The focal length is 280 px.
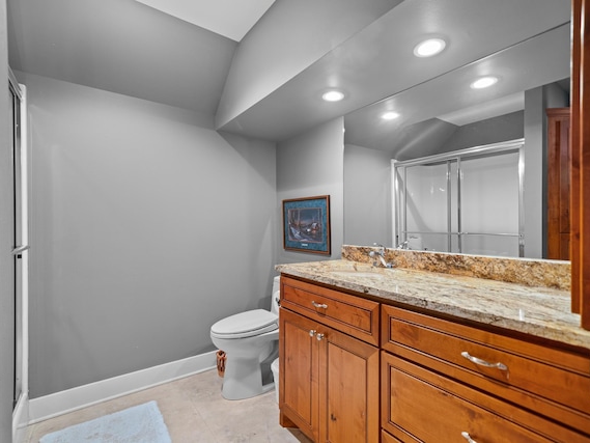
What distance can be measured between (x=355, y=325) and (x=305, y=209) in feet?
4.75

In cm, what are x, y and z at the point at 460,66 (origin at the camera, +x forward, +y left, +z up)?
(142, -85, 79)

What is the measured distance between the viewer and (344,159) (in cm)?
214

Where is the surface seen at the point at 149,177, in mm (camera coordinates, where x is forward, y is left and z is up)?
(2209, 1158, 347)

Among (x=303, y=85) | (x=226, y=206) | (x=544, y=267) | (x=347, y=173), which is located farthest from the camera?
(x=226, y=206)

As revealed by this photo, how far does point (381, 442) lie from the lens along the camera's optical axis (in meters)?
1.09

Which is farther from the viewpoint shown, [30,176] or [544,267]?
[30,176]

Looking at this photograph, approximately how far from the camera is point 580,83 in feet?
2.29

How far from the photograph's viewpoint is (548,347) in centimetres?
69

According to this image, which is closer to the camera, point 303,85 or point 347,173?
point 303,85

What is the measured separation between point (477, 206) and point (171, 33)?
223 cm

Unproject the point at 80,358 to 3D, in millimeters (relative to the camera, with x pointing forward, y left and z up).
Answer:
(1942, 1505, -959)

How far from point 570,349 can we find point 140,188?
8.10 ft

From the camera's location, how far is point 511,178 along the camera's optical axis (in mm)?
1301

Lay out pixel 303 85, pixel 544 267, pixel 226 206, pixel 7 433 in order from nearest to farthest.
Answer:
pixel 7 433 < pixel 544 267 < pixel 303 85 < pixel 226 206

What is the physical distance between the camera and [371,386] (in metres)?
1.11

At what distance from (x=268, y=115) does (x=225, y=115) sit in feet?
1.38

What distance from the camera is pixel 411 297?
97 centimetres

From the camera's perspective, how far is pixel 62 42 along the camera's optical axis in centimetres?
175

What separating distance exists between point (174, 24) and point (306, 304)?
202cm

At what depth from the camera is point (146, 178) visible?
220 cm

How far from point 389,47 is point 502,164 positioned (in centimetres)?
78

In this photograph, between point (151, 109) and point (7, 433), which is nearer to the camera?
point (7, 433)
